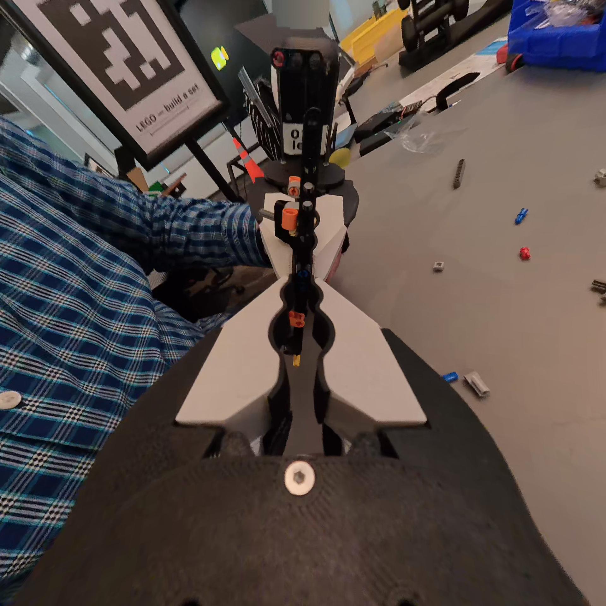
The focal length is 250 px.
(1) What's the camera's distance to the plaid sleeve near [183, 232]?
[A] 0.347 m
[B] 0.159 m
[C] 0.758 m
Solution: [A]
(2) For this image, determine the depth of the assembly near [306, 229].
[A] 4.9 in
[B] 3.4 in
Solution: [A]
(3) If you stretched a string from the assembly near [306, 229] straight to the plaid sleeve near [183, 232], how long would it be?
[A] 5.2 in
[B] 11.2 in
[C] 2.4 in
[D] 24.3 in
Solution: [B]
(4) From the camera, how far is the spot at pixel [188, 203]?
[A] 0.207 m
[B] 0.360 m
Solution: [B]
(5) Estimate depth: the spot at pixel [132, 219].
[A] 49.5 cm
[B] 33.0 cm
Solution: [B]
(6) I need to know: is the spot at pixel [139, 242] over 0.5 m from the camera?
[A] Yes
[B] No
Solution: [B]
